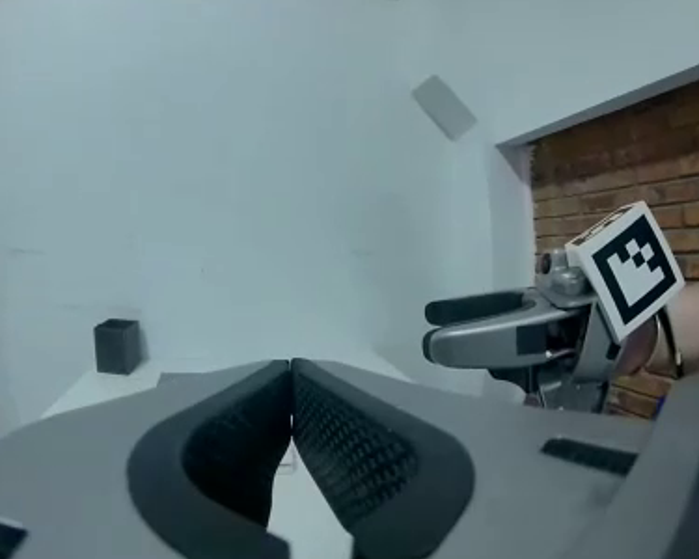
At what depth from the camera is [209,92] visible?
659 millimetres

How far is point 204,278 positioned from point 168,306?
0.13 metres

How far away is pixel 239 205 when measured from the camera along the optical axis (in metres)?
0.74

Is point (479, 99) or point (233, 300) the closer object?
point (233, 300)

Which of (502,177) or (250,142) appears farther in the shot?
(502,177)

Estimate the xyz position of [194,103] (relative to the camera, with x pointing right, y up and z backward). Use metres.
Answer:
(-0.449, 0.521, -0.647)

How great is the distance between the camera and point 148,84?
57.9 cm

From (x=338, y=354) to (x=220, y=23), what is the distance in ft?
3.87

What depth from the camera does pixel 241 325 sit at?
78.2 cm

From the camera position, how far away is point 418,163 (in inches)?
37.94

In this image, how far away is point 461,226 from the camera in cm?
102.0

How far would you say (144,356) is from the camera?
684 mm

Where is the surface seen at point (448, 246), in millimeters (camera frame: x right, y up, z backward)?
(367, 113, -1043)

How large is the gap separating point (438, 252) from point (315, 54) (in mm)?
829

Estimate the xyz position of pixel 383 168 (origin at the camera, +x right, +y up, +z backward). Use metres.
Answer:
(0.122, 0.368, -0.908)

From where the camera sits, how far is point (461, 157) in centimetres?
97.1

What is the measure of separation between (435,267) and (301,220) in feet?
1.69

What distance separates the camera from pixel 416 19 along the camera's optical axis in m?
0.86

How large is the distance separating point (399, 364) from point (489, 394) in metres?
0.35

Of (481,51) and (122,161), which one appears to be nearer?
(122,161)

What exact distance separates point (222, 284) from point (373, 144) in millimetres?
666
